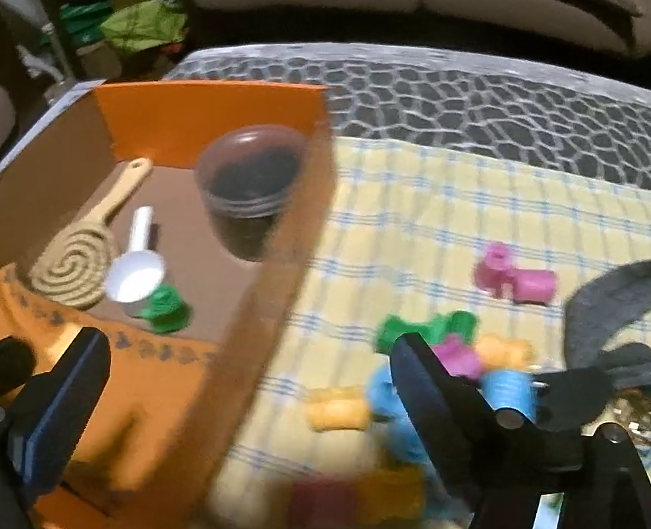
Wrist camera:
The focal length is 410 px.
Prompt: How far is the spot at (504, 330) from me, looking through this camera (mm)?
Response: In camera coordinates, the spot at (504, 330) has a depth of 255 millimetres.

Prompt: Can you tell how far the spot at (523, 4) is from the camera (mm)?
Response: The spot at (523, 4) is at a depth of 692 millimetres.

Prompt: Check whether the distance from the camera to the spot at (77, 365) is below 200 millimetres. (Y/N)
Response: Y

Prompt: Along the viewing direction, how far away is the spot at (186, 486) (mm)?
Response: Along the camera's viewing axis, the spot at (186, 486) is 165 millimetres out.

